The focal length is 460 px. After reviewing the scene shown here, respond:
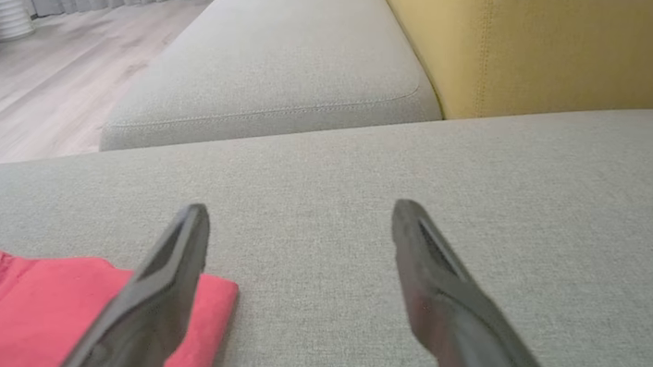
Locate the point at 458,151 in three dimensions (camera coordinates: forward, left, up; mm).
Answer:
(451, -127, 31)

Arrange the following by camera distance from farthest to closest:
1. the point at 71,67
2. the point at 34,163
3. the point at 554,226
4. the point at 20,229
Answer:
the point at 71,67
the point at 34,163
the point at 20,229
the point at 554,226

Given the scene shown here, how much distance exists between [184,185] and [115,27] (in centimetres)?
306.3

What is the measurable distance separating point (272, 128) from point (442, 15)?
1.014 feet

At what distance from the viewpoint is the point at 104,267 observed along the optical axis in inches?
11.84

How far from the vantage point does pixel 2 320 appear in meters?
0.27

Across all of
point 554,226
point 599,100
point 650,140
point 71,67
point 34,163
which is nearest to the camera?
point 554,226

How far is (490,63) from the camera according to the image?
24.09 inches

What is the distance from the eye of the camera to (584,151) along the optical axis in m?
0.43

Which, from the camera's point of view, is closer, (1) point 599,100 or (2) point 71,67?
(1) point 599,100

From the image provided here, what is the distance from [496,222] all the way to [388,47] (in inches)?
22.51

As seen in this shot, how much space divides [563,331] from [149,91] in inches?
27.82

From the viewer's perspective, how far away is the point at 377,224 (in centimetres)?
35.7

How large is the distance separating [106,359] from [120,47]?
2831 millimetres

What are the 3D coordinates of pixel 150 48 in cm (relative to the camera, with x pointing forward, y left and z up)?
(242.0, 96.5, 74.0)

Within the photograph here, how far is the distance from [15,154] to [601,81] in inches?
64.07

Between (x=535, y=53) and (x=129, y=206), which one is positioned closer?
(x=129, y=206)

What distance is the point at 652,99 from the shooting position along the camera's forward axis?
621 mm

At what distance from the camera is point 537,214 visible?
1.171ft

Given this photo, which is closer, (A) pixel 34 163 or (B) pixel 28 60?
(A) pixel 34 163

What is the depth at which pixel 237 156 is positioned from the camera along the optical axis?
0.49 meters

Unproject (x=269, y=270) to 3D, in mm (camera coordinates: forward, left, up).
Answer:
(325, 41, -63)

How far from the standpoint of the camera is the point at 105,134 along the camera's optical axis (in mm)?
727
